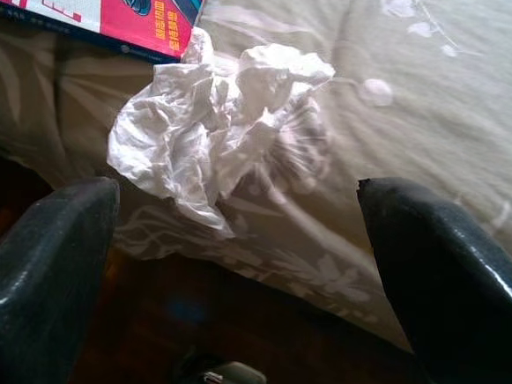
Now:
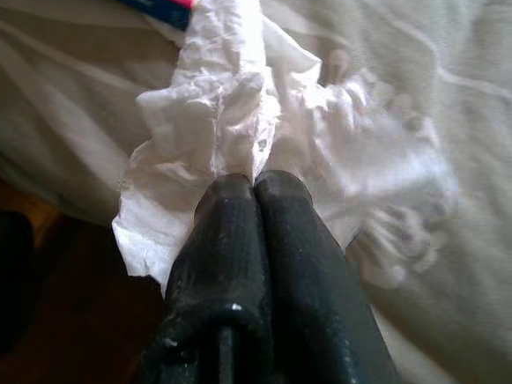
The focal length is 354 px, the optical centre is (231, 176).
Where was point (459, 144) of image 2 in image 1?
[328, 109]
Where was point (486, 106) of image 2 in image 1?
[342, 89]
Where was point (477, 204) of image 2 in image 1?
[344, 139]
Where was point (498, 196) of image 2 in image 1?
[357, 134]
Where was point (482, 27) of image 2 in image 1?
[336, 52]
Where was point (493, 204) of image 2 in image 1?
[354, 139]
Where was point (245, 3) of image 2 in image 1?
[205, 54]
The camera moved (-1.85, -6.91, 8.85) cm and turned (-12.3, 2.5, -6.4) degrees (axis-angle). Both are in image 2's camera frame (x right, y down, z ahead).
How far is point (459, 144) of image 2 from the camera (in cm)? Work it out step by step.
In image 1: (328, 109)
Lens distortion: small
Without the rotation = (328, 109) rotated by (12.3, -2.5, 6.4) degrees = (329, 38)
Parallax in x = 329 − 459 = -130 px
Pixels from centre = 329 − 231 = 98 px
Depth = (focal length × move right − pixels from centre × move ahead) / parallax = (354 × (-1.85) − 98 × 8.85) / (-130) = (-654.9 − 867.3) / (-130) = -1522.2 / (-130) = 11.7 cm
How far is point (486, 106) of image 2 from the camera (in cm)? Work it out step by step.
In image 1: (342, 89)
Lens distortion: small
Without the rotation = (342, 89) rotated by (12.3, -2.5, 6.4) degrees = (347, 18)
Parallax in x = 347 − 486 = -139 px
Pixels from centre = 347 − 231 = 116 px
Depth = (focal length × move right − pixels from centre × move ahead) / parallax = (354 × (-1.85) − 116 × 8.85) / (-139) = (-654.9 − 1026.6) / (-139) = -1681.5 / (-139) = 12.1 cm
